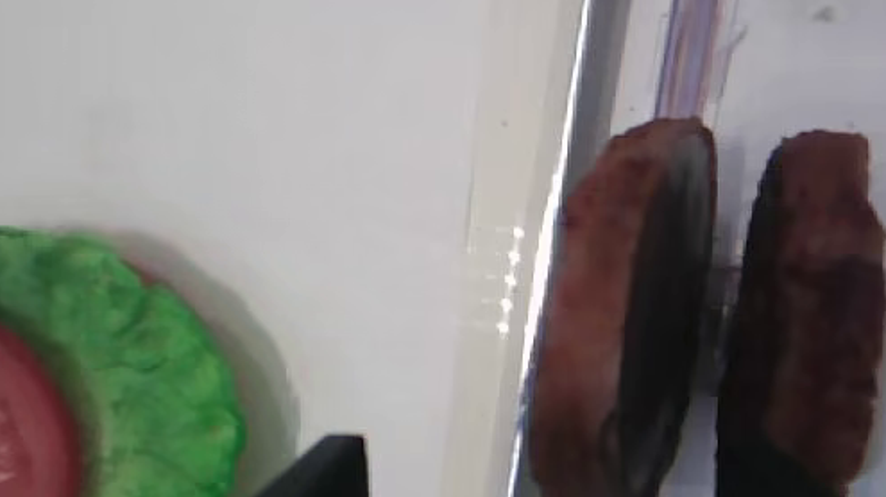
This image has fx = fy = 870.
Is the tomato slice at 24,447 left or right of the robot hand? Left.
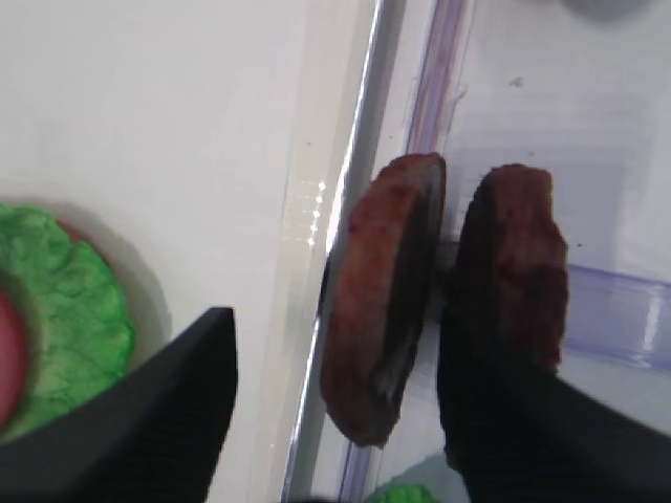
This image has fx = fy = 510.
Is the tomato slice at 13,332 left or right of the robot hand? Left.
